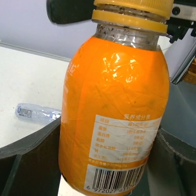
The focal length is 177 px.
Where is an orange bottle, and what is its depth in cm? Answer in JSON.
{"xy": [113, 98], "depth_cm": 8.1}
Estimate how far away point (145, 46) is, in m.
0.09
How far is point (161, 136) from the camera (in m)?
0.10
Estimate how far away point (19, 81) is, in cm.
70.3
